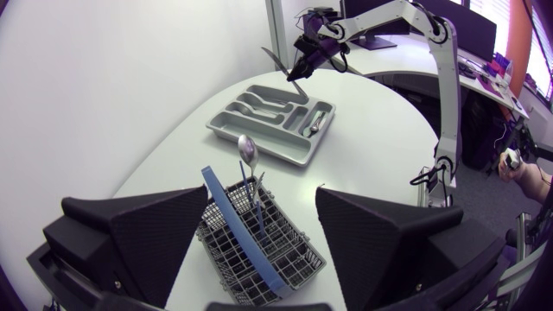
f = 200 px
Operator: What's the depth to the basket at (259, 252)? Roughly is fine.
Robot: 7 in.
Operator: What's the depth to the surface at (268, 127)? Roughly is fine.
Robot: 24 in.
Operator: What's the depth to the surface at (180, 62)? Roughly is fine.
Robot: 28 in.
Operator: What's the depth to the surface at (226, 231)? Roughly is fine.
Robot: 12 in.
